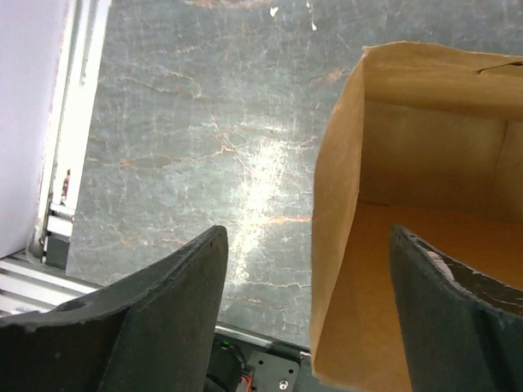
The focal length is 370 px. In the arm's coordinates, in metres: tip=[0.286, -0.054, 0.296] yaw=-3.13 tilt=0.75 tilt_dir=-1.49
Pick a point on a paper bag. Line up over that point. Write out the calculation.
Paper bag: pixel (492, 150)
Spot straight below the gripper: (323, 172)
Error right in the picture ≈ 0.184 m
Error up in the picture ≈ 0.026 m
Picture right, in the arm's axes = (cos(yaw), sin(yaw)) = (cos(-3.13), sin(-3.13)) = (-1.000, -0.012)
Picture up, in the arm's axes = (-sin(yaw), cos(yaw)) = (0.012, -1.000)
Move = error right × picture right + error up × picture up = 0.184 × (-1.000, -0.012) + 0.026 × (0.012, -1.000) = (-0.184, -0.028) m
Goal = tip + move = (0.286, -0.054) + (-0.184, -0.028) = (0.102, -0.082) m
Length of the move = √((-0.184)² + (-0.028)²) = 0.186 m
Lined up before moving (within 0.02 m)? 0.186 ≥ 0.02, so no
